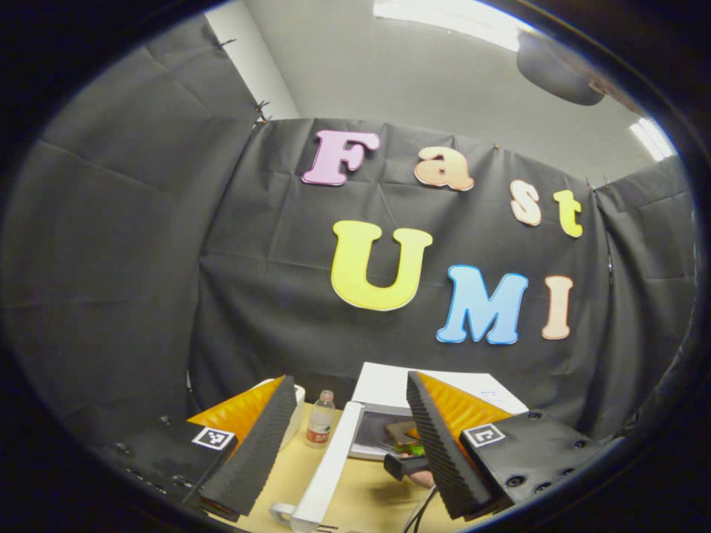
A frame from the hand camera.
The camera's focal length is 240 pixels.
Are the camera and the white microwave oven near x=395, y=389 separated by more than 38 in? no
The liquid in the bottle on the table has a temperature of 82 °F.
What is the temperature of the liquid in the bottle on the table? The temperature of the liquid is 82 °F.
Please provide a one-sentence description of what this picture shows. A fisheye view shows two gripper jaws above a table holding a bottle and a white appliance with its door open, in front of a black curtain decorated with colourful letters.
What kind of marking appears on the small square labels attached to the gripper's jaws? The labels bear black-and-white fiducial marker patterns.
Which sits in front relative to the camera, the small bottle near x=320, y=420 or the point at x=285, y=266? the small bottle near x=320, y=420
